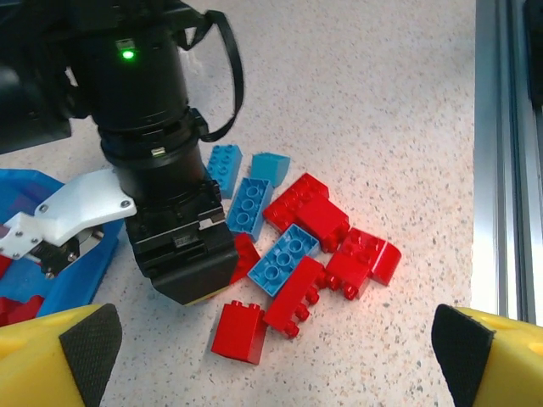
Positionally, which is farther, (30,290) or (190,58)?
(190,58)

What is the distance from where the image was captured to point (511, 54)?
396 mm

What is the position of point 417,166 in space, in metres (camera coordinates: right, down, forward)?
(0.150, -0.037, 0.338)

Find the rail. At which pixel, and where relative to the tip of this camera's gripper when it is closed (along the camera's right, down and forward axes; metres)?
(509, 170), offset (0.228, -0.066, 0.221)

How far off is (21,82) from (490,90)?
431 mm

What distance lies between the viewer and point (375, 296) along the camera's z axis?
279mm

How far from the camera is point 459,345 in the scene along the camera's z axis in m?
0.08

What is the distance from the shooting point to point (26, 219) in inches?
7.45

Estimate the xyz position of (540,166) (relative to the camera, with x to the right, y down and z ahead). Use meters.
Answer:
(0.255, -0.034, 0.309)

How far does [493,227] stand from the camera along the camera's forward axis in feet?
0.94

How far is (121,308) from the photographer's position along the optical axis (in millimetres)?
328

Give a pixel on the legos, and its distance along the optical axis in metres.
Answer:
[288, 259], 0.300 metres

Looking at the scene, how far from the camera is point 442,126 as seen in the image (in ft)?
1.17

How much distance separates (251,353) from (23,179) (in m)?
0.25

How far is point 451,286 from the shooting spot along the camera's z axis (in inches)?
10.62

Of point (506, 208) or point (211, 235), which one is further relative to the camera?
point (506, 208)

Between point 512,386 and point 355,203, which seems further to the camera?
point 355,203

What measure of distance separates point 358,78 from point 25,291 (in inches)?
18.50

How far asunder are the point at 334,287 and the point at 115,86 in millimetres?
212
